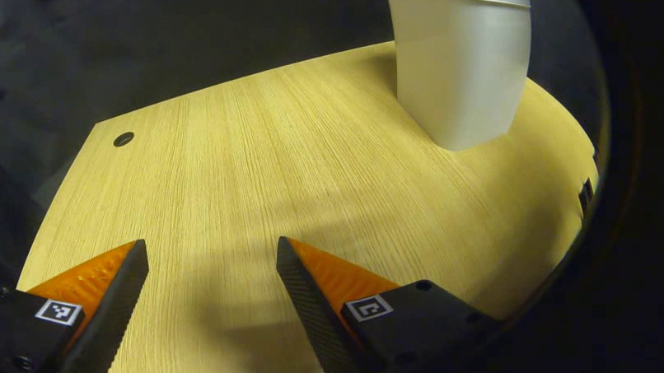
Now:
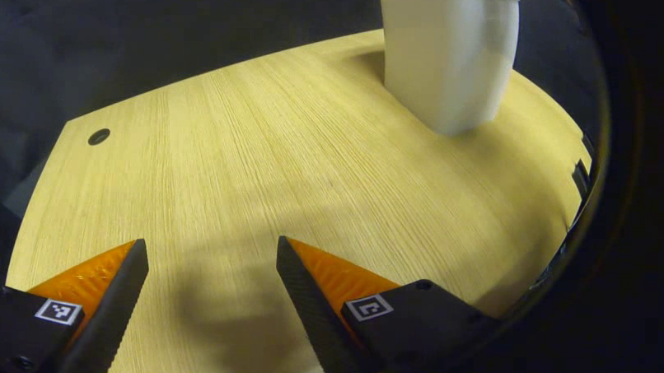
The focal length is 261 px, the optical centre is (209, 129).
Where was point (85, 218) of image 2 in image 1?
[103, 212]
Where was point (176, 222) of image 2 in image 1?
[183, 221]
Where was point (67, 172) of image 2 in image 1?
[91, 170]
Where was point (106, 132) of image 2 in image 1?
[131, 135]
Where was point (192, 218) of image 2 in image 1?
[195, 218]
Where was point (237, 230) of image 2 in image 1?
[233, 231]
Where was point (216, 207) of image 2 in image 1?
[218, 208]
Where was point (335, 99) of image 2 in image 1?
[346, 110]
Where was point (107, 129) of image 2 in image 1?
[131, 132]
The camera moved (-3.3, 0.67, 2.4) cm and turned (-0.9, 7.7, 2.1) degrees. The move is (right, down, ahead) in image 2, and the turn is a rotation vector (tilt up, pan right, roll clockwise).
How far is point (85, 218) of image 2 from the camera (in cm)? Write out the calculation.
Same point in image 1: (103, 212)
Lens distortion: too large to triangulate
Depth by eye ≈ 30.5 cm
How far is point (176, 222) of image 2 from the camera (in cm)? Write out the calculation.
Same point in image 1: (183, 221)
Lens distortion: too large to triangulate
Depth by eye ≈ 26.9 cm
